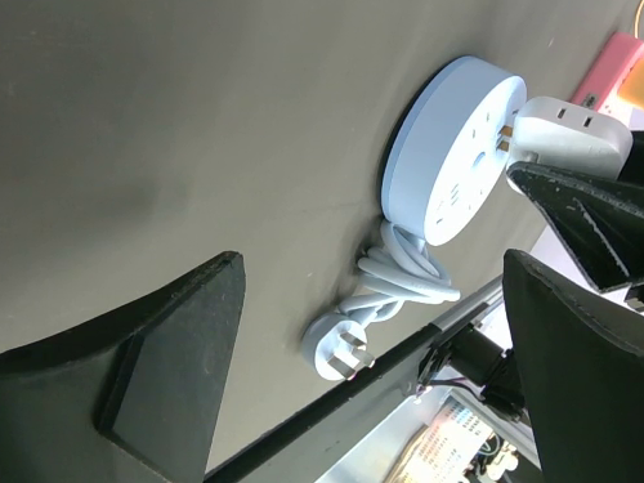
The way the pink socket block @ (x=624, y=49) must go, vertically in the frame, to land at the white plug block @ (x=558, y=133) is down.
the depth move for the pink socket block @ (x=624, y=49) to reach the white plug block @ (x=558, y=133), relative to the camera, is closer
